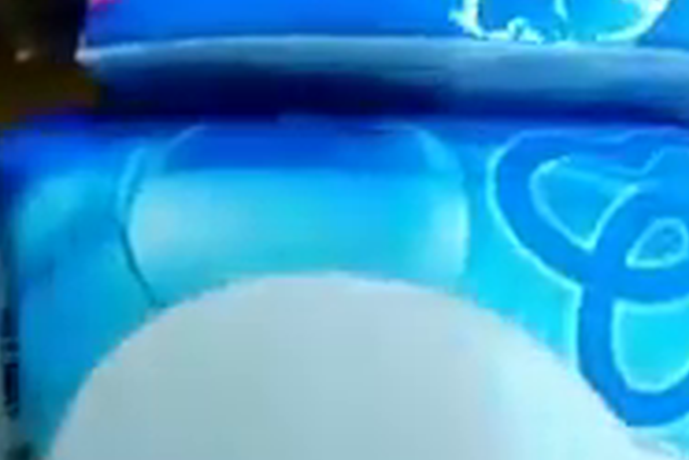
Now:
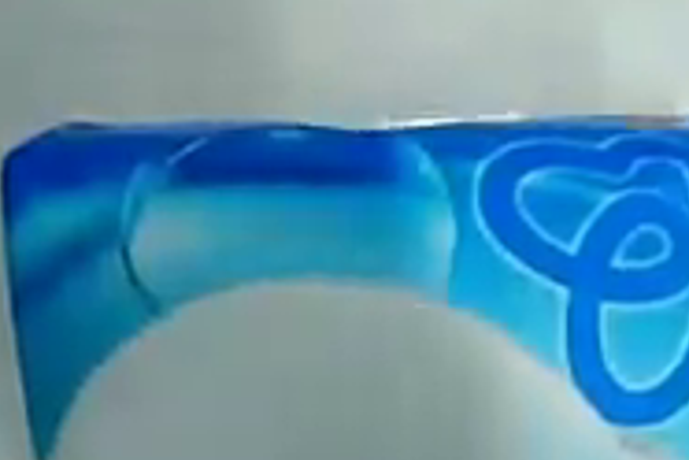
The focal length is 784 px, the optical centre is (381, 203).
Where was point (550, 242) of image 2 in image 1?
moved
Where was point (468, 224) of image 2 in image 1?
moved
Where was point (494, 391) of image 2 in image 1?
moved
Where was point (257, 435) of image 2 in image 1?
moved
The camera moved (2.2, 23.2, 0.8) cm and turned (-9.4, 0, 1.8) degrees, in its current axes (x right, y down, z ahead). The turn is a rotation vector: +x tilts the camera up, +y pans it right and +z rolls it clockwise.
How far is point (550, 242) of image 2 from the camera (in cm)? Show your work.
Match in image 1: it moved, so can't triangulate
Depth by eye ≈ 7.5 cm
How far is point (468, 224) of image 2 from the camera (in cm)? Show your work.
Match in image 1: it moved, so can't triangulate
Depth by eye ≈ 7.5 cm
